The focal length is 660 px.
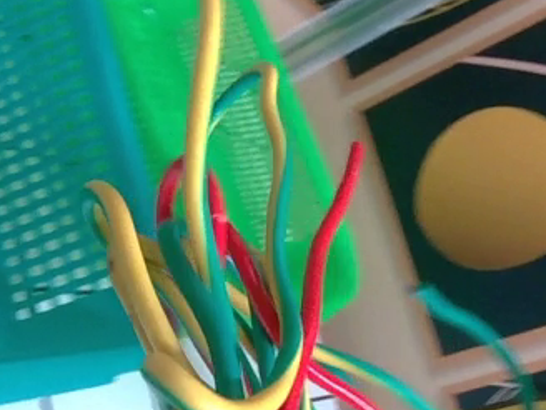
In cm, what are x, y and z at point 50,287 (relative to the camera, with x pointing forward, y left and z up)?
(36.6, 12.5, -4.7)

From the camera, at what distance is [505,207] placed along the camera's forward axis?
0.716 meters

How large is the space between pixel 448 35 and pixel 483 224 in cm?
22.2

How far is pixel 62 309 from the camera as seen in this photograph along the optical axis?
36.0 cm

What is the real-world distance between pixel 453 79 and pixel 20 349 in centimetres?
58.3

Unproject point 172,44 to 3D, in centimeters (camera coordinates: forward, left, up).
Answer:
(67.3, 10.0, 15.7)

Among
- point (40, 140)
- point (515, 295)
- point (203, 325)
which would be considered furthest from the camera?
point (515, 295)

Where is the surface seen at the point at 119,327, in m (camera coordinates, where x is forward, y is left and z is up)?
(0.339, 0.081, -0.064)

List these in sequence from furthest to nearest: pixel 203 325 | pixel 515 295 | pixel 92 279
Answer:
pixel 515 295 > pixel 92 279 > pixel 203 325

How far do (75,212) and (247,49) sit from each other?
33.8 cm

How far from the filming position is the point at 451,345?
714 mm

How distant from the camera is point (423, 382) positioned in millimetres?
719

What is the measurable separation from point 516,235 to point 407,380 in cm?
19.8

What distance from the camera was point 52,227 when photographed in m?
0.374

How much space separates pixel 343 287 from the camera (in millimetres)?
595

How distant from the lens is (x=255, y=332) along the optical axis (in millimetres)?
92

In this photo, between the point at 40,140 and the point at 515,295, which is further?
the point at 515,295

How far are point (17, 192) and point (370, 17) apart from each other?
1.784 ft

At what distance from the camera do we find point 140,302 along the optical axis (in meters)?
0.077

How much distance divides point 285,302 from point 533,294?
2.155 ft

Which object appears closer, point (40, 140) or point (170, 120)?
point (40, 140)

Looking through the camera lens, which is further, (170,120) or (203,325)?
(170,120)

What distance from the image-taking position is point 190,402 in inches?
2.65
